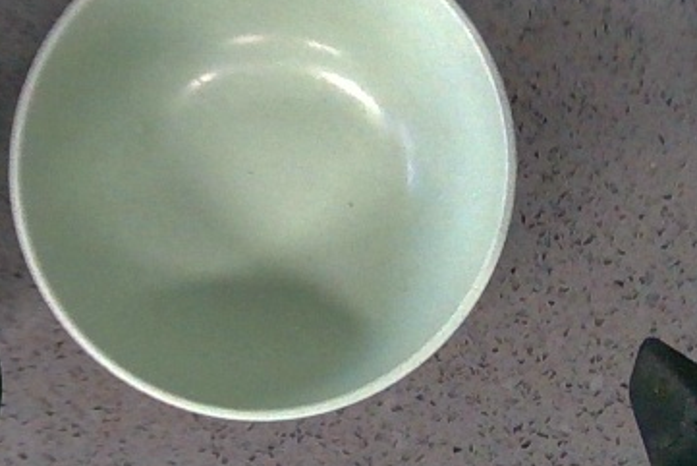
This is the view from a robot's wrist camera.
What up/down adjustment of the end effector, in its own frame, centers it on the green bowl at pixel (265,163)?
Down: 51 mm
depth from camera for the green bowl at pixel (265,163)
Roughly 252 mm
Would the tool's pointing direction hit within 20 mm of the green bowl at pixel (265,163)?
No
